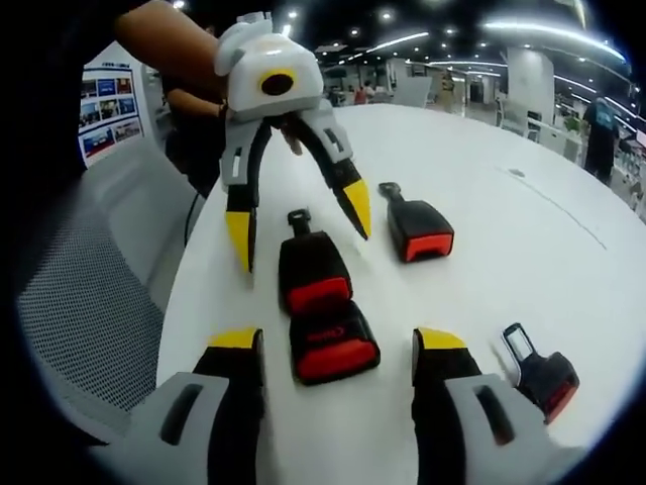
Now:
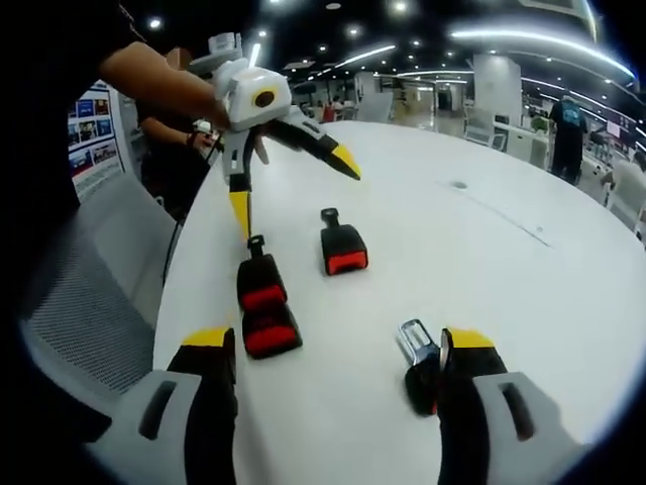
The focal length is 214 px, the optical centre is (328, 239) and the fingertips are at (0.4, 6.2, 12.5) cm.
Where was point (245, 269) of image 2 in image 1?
[289, 251]
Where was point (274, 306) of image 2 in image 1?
[337, 308]
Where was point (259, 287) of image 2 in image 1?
[314, 279]
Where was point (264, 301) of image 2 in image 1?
[322, 299]
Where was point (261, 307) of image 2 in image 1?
[318, 308]
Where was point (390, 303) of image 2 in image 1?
[481, 301]
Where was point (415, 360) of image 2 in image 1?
[520, 374]
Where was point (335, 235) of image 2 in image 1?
[412, 212]
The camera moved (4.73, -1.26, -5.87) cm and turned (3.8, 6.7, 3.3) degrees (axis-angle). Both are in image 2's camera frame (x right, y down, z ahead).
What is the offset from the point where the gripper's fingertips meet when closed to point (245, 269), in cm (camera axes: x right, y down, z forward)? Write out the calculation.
Same point in image 1: (289, 251)
Lens distortion: too large to triangulate
Depth by eye ≈ 23.0 cm
Right of the camera ≈ -9.4 cm
Down from the camera ≈ 3.4 cm
Offset = (right, down, depth) − fingertips = (-9.4, 3.4, 23.0) − (0.4, 6.2, 12.5) = (-9.8, -2.8, 10.5) cm
Would closing now pinch that exact spot? no
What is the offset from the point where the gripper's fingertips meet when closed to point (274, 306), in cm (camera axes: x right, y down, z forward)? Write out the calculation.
Same point in image 1: (337, 308)
Lens distortion: too large to triangulate
Depth by eye ≈ 19.3 cm
Right of the camera ≈ -5.2 cm
Down from the camera ≈ 6.4 cm
Offset = (right, down, depth) − fingertips = (-5.2, 6.4, 19.3) − (0.4, 6.2, 12.5) = (-5.6, 0.2, 6.8) cm
Would closing now pinch that exact spot? no
